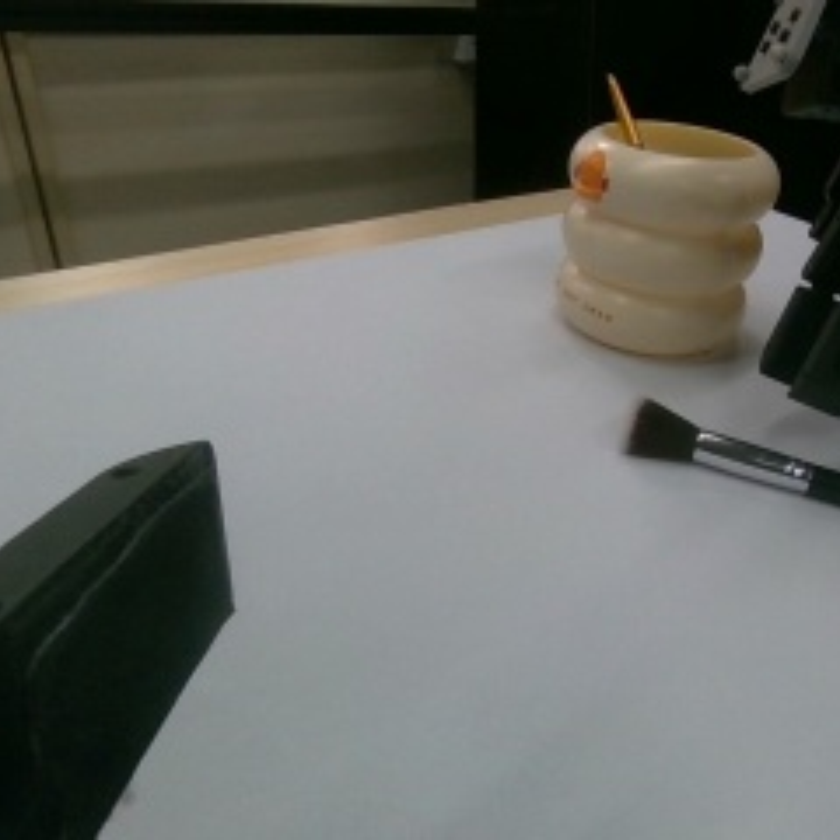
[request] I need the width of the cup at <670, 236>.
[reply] 9.5 centimeters.
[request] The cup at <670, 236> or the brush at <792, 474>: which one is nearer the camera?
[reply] The brush.
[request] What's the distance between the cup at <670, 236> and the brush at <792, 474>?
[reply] 12.5 centimeters.
